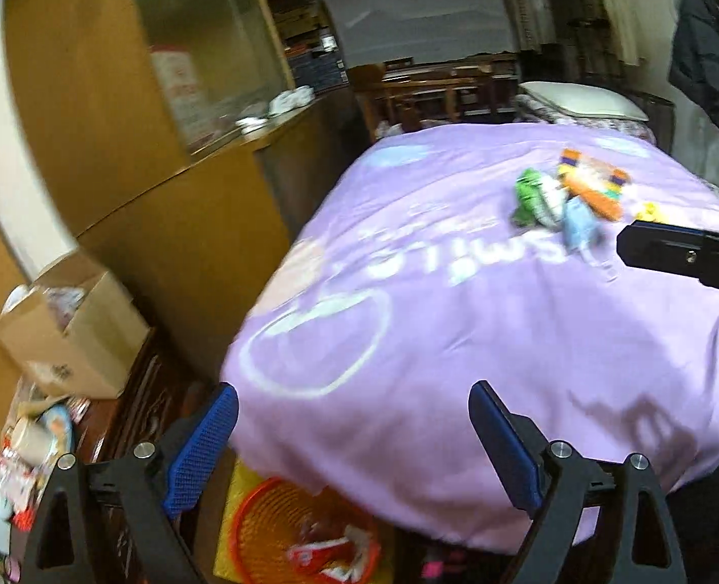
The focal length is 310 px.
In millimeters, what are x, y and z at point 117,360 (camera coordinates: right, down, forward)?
(-473, 131, 466)

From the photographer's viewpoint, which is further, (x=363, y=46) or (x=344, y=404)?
(x=363, y=46)

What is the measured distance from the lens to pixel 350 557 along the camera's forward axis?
370mm

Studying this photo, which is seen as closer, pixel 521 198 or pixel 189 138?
pixel 521 198

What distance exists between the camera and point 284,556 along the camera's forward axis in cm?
35.5

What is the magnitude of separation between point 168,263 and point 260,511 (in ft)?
1.650

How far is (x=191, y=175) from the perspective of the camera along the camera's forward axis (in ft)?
1.488

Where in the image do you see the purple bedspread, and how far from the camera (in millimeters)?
(455, 310), 288 millimeters

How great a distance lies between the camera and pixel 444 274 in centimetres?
32.8

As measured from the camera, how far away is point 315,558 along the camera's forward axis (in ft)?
1.143

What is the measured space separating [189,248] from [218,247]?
6.6 centimetres

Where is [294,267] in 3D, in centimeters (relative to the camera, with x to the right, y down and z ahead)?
(-9.1, -3.5, 42.7)

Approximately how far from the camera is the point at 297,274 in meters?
0.407

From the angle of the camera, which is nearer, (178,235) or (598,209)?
(598,209)

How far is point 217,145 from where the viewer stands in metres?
0.531

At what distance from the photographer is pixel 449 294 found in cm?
30.6

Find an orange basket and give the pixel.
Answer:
(252,539)

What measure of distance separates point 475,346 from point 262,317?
0.790 feet

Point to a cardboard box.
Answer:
(74, 325)

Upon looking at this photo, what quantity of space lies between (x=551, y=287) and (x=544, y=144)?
0.479 meters
